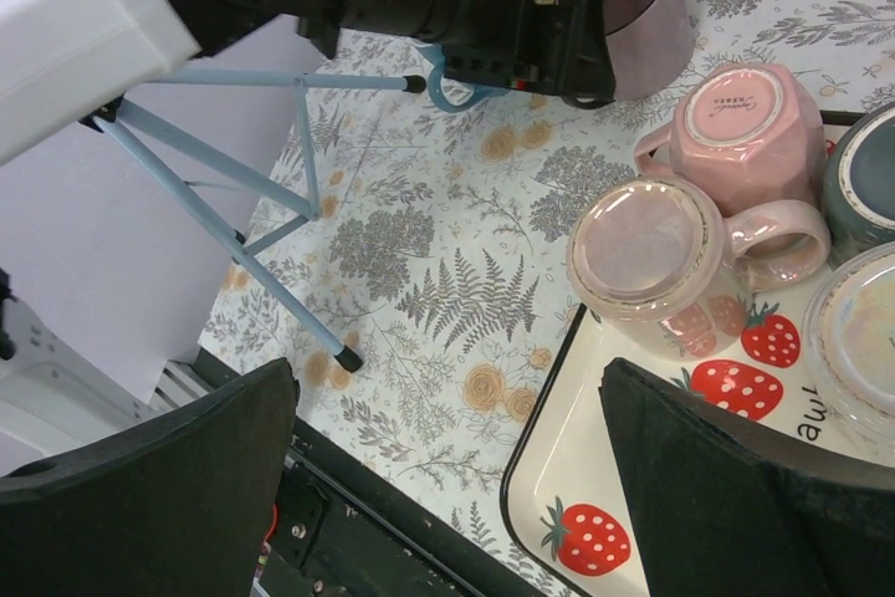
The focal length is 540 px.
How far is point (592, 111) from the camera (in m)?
0.474
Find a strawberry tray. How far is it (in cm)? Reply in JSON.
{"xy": [567, 521], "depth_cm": 38.0}
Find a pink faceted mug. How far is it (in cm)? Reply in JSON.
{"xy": [742, 136], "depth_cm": 27.6}
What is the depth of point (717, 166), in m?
0.285
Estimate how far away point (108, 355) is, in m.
0.715
